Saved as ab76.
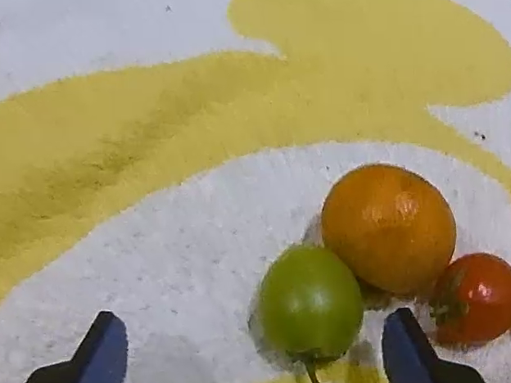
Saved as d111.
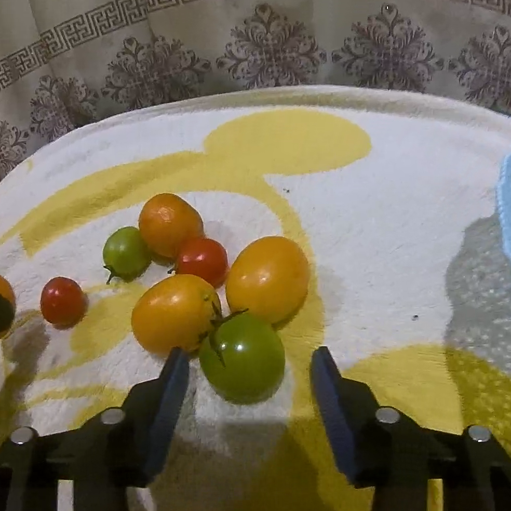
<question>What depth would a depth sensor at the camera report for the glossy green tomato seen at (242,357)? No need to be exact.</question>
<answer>The camera is 11 cm from the glossy green tomato seen at (242,357).</answer>
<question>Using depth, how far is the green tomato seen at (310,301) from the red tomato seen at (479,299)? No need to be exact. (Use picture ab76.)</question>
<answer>Approximately 5 cm.</answer>
